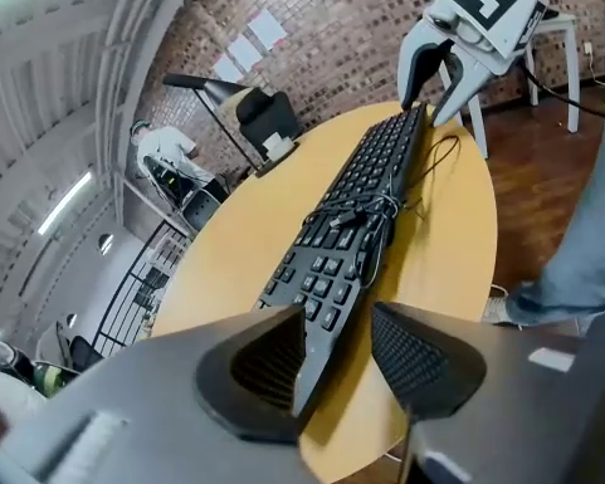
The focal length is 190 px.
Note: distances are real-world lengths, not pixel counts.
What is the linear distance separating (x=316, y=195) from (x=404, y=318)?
0.897 ft

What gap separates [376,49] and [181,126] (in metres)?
2.38

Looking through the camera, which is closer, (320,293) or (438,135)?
(320,293)

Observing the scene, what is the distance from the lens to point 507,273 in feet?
1.68

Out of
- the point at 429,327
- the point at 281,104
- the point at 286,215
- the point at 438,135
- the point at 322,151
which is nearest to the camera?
the point at 429,327

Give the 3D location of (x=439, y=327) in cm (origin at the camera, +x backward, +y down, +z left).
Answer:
(-6.0, 3.5, -5.1)

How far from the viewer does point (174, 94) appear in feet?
5.42

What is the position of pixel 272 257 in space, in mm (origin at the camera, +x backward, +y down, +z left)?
(-295, 23, 46)

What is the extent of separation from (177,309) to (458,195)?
62.0 centimetres

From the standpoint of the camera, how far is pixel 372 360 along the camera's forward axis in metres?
0.12

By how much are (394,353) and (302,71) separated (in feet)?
5.97

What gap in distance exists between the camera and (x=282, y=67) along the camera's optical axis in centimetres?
120.1

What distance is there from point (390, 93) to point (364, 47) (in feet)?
1.40

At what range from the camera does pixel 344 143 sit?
0.39 m

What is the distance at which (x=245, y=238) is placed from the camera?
16.47 inches

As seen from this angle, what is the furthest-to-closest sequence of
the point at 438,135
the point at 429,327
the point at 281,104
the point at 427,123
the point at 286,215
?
the point at 281,104 > the point at 286,215 > the point at 427,123 > the point at 438,135 > the point at 429,327

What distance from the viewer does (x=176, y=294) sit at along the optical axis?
55.9cm

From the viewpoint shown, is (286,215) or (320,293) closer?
(320,293)

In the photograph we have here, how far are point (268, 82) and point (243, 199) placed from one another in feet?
4.64

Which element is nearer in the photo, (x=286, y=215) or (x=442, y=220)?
(x=442, y=220)

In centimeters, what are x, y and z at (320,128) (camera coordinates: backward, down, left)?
(-63.6, -42.6, -5.6)

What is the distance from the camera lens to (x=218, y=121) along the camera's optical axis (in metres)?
0.58

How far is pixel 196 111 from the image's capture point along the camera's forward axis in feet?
5.83
